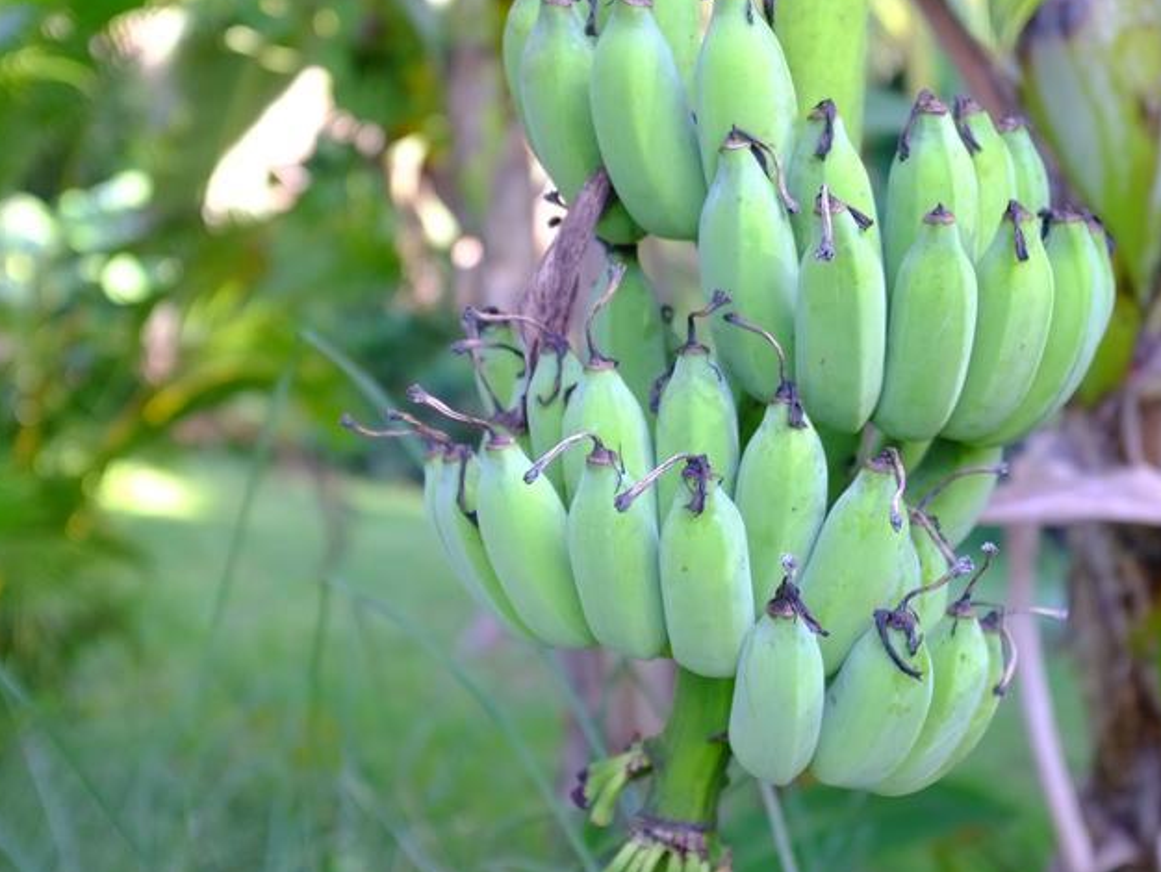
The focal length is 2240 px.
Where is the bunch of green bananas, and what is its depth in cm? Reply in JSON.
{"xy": [763, 394], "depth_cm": 110.2}
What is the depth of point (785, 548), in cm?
105.6
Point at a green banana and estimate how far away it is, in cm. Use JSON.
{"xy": [779, 479], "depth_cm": 103.9}
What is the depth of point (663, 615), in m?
1.066
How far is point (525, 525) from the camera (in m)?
1.054
